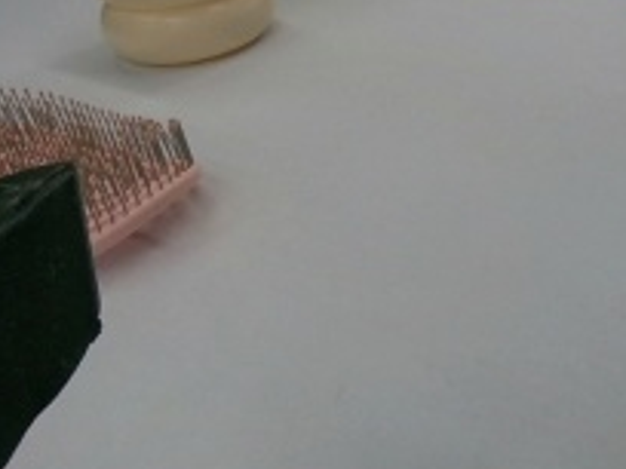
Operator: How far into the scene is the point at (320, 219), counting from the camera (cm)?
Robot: It's roughly 24.0 centimetres from the lens.
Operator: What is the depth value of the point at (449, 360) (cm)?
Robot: 17.8 centimetres from the camera.
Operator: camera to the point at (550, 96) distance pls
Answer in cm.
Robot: 28.8 centimetres.
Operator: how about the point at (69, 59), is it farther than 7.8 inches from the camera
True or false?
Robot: true
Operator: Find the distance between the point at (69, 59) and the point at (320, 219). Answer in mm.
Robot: Looks like 255 millimetres.
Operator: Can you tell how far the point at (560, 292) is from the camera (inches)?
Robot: I'd say 7.5 inches.
